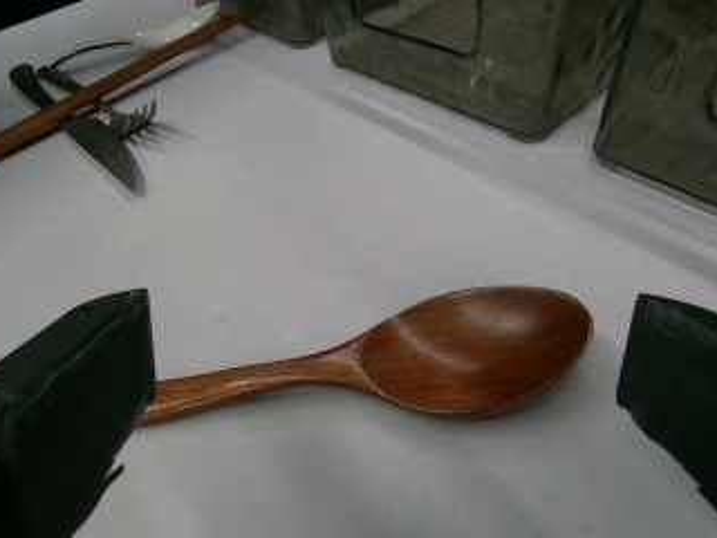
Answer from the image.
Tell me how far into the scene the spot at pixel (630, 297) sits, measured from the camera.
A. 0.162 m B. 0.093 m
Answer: A.
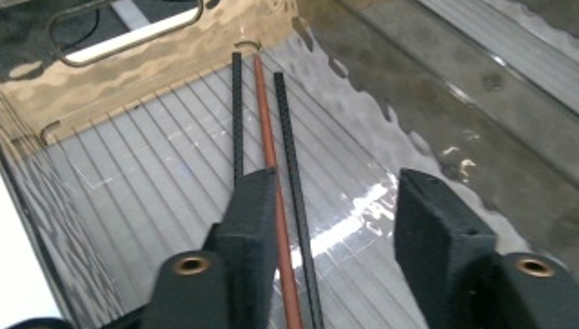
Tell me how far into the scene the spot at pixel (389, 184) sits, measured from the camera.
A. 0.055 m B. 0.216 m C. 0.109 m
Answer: B.
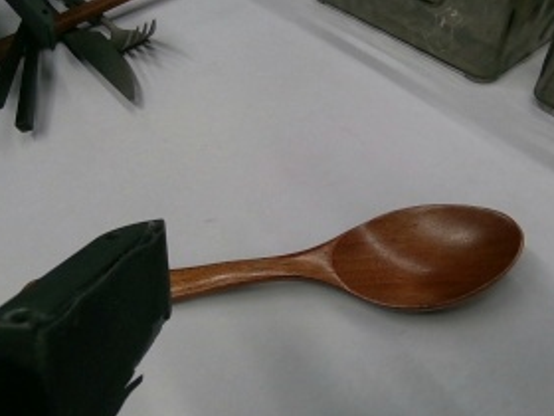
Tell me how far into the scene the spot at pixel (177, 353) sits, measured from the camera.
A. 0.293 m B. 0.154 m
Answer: B.
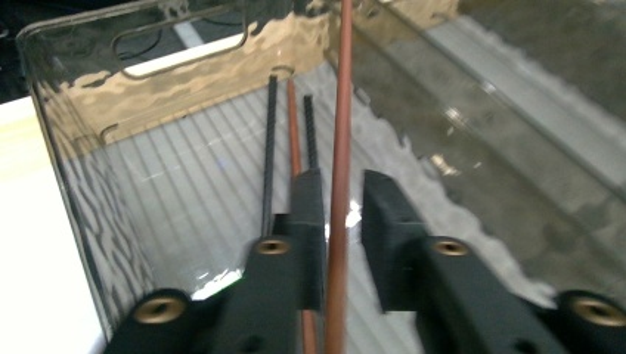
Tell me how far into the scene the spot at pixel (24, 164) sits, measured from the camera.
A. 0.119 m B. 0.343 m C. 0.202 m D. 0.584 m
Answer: C.
